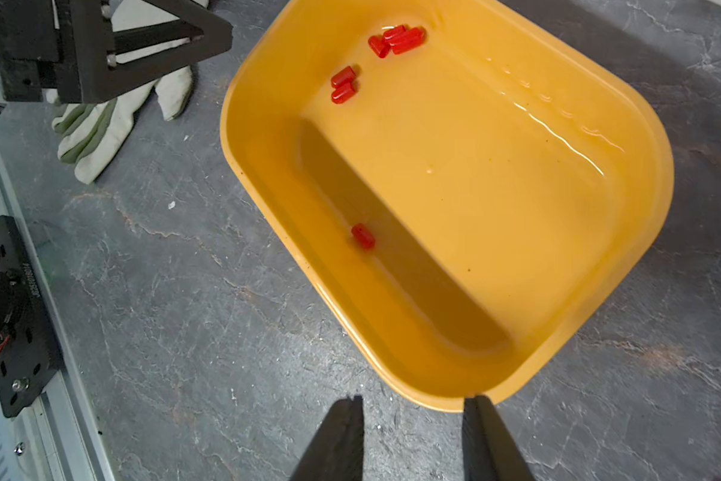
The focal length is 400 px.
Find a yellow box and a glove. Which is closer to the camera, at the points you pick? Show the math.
Yellow box: pixel (494, 155), depth ≈ 25.5 cm
Glove: pixel (94, 127), depth ≈ 41.3 cm
Comparison: 25.5 < 41.3
Answer: yellow box
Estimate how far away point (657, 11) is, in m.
0.241
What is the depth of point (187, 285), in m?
0.330
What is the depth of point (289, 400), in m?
0.273
